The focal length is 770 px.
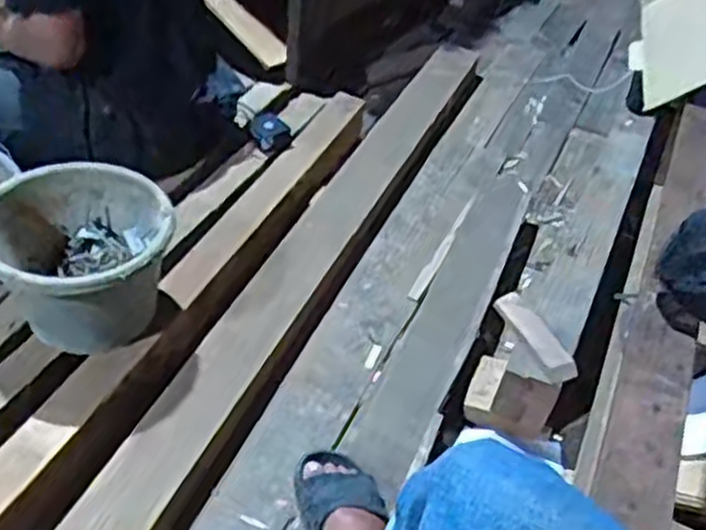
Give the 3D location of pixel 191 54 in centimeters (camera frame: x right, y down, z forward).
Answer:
(-30.3, -39.7, 153.1)

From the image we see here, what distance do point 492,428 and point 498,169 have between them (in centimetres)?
87.5

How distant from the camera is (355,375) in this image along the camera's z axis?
55.66 inches

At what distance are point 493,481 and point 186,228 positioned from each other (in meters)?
1.09

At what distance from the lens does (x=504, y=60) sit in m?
2.28

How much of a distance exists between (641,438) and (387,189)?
1073 millimetres

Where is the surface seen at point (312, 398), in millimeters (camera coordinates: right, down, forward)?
(-69, 237, 1370)

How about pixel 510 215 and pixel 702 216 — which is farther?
pixel 510 215

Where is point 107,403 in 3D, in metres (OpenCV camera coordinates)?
(-0.378, 0.216, 1.220)

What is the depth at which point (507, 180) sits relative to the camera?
6.363 ft

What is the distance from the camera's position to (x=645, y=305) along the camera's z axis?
93.8 cm

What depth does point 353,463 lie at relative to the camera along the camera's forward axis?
3.635 ft

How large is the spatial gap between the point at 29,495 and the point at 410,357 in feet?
2.11

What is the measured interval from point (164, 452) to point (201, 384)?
14.4cm

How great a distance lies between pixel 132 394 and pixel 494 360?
616 millimetres

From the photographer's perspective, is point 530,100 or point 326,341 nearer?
point 326,341

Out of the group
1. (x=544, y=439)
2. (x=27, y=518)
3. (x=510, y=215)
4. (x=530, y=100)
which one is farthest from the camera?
(x=530, y=100)

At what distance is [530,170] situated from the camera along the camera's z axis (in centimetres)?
195.8

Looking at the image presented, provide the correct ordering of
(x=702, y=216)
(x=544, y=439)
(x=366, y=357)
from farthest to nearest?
(x=366, y=357) → (x=544, y=439) → (x=702, y=216)

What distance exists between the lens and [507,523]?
527mm

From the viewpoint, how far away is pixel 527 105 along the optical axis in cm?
216.3

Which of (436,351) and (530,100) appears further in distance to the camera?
(530,100)

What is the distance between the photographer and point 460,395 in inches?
51.60
